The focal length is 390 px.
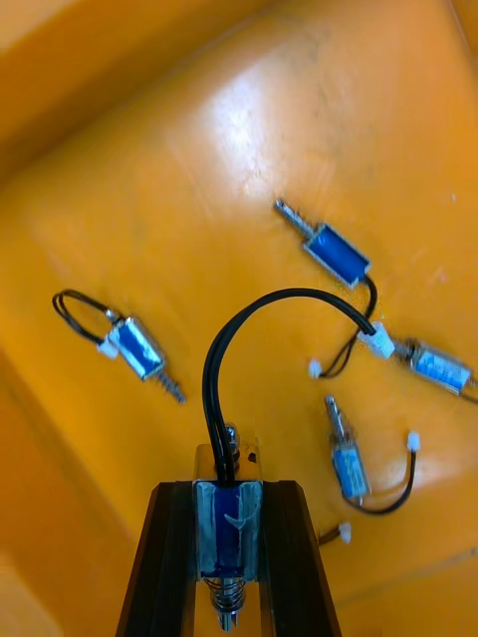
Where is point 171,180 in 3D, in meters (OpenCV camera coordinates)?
(-0.028, -0.061, 0.186)

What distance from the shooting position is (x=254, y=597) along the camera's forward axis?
0.234m

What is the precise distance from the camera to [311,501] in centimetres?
21.9

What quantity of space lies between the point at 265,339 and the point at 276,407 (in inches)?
1.50

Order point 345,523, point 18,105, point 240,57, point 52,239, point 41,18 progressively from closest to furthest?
point 41,18 → point 18,105 → point 240,57 → point 52,239 → point 345,523

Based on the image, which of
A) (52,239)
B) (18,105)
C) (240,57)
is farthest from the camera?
(52,239)

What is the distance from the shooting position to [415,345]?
0.624 ft

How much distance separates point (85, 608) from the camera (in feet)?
0.599

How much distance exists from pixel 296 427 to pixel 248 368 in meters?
0.042

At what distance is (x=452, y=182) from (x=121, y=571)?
26.4 cm

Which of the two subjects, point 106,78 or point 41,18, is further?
point 106,78

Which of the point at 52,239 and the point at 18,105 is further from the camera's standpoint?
the point at 52,239

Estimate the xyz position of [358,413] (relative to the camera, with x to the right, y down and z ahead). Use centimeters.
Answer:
(6.8, 5.5, 20.7)

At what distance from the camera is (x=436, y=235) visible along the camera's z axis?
0.186 m

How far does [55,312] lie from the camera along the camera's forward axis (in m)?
0.204

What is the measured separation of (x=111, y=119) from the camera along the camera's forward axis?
0.597 feet

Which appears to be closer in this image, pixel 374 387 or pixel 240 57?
pixel 240 57

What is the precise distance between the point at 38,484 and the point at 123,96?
192 mm

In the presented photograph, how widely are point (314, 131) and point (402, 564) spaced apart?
0.244 metres

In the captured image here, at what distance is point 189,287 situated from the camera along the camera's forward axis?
7.75 inches

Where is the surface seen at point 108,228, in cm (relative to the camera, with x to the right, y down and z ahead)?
(-6.0, -4.0, 19.3)

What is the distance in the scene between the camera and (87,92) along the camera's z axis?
0.528 ft

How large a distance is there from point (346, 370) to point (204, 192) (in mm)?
114
